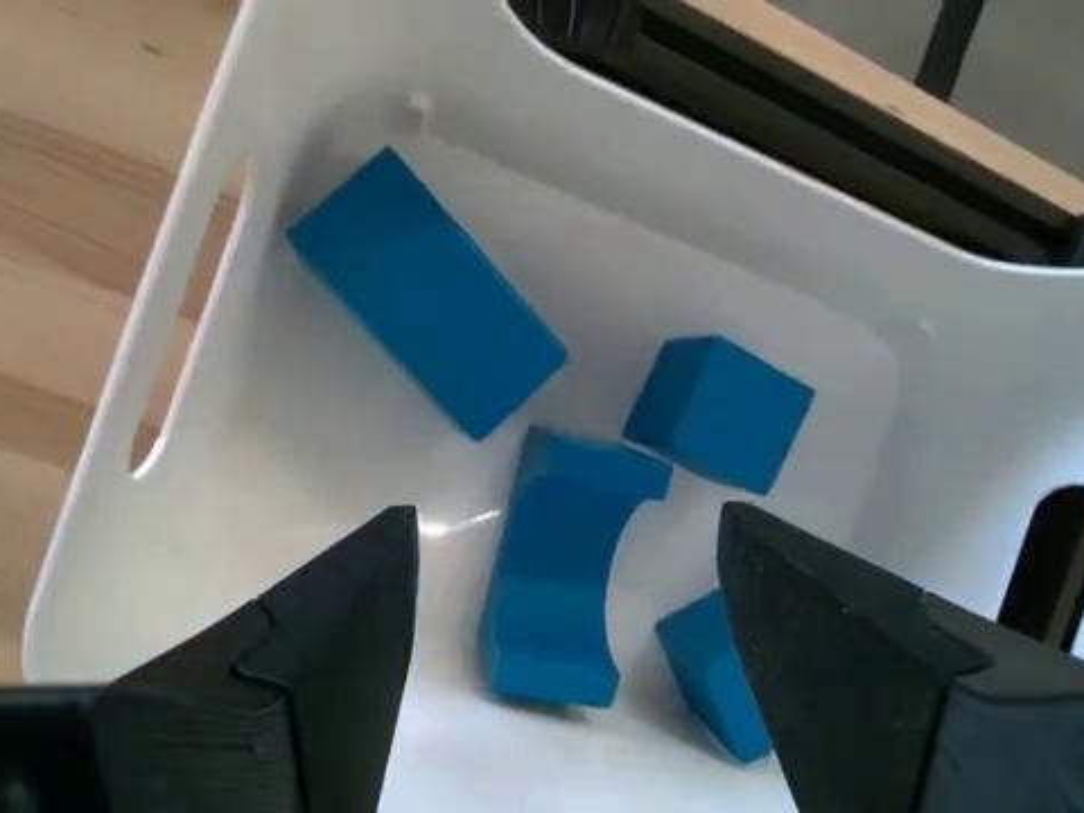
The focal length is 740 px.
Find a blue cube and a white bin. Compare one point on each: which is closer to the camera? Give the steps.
Blue cube: pixel (380, 240), depth ≈ 15.5 cm
White bin: pixel (1012, 380), depth ≈ 18.3 cm
Compare the depths: 15.5 < 18.3
Closer: blue cube
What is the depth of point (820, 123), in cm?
19.4
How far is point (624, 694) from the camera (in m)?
0.20
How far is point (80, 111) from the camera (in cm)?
17.4
